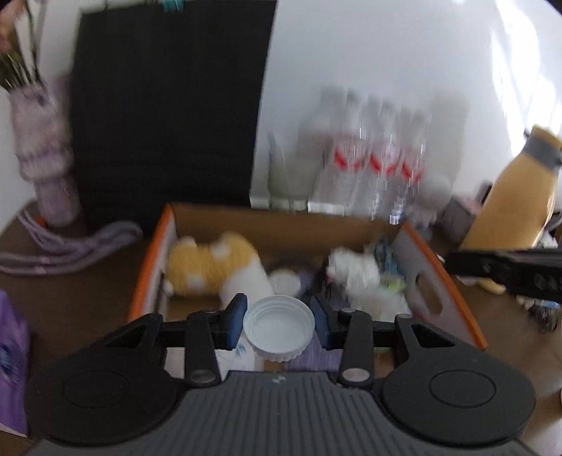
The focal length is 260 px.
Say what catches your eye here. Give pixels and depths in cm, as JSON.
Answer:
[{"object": "white fluffy toy", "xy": [358, 277], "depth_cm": 29.2}, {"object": "white plastic lid", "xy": [279, 327], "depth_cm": 13.5}, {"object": "cardboard box", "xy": [281, 220], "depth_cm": 32.0}]

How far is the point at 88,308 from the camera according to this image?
9.06 inches

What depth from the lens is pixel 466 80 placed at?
338mm

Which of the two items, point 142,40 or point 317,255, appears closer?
point 142,40

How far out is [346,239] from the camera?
0.352 metres

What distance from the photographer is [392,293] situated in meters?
0.227

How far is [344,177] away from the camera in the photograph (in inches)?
15.49

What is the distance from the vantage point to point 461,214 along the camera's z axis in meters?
0.464

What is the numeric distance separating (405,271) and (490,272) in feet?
0.610

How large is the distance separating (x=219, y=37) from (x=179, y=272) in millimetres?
250

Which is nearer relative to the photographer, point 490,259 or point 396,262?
point 490,259

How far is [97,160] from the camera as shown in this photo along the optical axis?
0.883ft

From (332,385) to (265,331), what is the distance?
0.081 metres

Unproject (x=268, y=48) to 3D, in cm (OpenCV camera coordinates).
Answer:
(-1.2, -19.2, 22.0)

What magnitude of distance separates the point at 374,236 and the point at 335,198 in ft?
0.325

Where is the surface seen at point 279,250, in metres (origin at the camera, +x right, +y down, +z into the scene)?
(-0.002, 0.020, 0.344)

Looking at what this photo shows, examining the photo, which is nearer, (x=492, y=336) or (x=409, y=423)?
(x=409, y=423)

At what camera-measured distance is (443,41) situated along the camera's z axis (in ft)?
0.963
